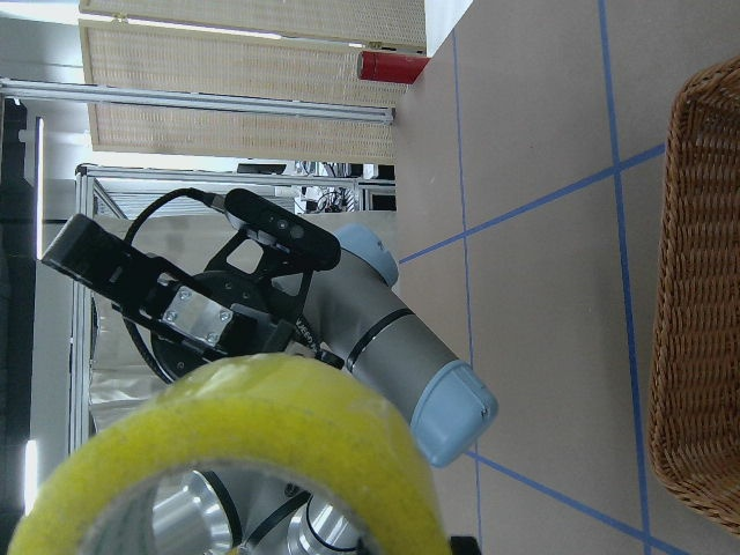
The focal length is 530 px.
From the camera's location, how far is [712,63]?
1.579 ft

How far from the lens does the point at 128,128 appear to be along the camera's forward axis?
5.735ft

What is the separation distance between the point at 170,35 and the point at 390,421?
1813mm

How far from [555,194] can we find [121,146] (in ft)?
5.031

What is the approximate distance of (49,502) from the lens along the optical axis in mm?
109

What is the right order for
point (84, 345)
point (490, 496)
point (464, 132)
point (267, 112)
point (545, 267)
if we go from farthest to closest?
point (84, 345), point (267, 112), point (464, 132), point (490, 496), point (545, 267)

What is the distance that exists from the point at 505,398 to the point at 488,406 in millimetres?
489

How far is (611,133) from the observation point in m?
0.612

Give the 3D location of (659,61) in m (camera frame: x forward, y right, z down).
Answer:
(0.540, 0.294, -0.217)

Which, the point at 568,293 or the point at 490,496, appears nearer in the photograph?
the point at 568,293

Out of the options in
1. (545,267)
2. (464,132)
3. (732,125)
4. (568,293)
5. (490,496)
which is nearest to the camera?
(732,125)

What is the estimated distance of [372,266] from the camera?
473 millimetres

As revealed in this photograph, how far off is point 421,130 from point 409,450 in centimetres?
114.8

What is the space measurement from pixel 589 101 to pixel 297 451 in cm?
65.4

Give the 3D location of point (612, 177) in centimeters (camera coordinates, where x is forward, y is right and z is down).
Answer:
(61.1, 27.7, -11.3)

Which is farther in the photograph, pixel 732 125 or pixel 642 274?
pixel 642 274

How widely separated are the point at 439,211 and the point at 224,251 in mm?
790

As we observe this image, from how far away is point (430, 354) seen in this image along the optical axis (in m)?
0.409

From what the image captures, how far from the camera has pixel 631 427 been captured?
58.7 cm

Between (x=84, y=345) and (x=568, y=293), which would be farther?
(x=84, y=345)

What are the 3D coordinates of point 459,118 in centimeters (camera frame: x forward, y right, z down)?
(100.9, 16.9, -29.8)

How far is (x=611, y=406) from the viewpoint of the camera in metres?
0.619

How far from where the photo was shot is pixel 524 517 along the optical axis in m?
0.806
